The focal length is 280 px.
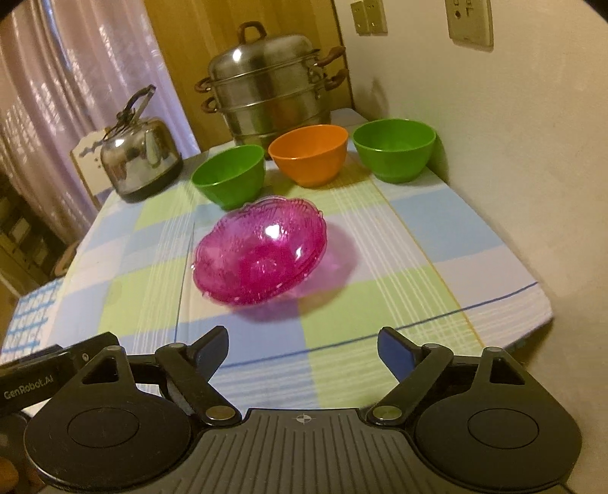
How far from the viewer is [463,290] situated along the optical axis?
28.9cm

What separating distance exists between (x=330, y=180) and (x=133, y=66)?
1.54 m

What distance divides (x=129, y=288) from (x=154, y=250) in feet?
0.32

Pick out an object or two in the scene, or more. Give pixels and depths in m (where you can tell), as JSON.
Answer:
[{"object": "steel kettle", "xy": [139, 161], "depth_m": 0.610}, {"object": "green bowl", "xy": [229, 175]}, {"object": "orange bowl", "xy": [309, 154]}, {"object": "tiered steel steamer pot", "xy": [268, 87], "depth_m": 0.502}]

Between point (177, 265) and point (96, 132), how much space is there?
1.53 meters

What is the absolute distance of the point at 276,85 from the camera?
0.50m

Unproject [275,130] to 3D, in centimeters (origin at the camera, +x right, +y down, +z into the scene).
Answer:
(-6.0, -29.0, 58.0)

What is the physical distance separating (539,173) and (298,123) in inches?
19.27

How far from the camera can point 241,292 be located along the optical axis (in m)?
0.34

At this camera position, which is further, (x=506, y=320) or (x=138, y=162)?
(x=138, y=162)

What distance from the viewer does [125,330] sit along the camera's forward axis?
367 mm

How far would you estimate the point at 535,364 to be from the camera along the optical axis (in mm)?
263

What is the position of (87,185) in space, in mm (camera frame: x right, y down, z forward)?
(-1426, -505, 1437)

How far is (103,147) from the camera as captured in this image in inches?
23.15

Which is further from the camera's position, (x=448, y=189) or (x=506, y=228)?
(x=448, y=189)

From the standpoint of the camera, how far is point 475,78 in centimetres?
25.6

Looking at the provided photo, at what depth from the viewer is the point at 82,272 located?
512mm

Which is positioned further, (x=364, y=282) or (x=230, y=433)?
(x=364, y=282)
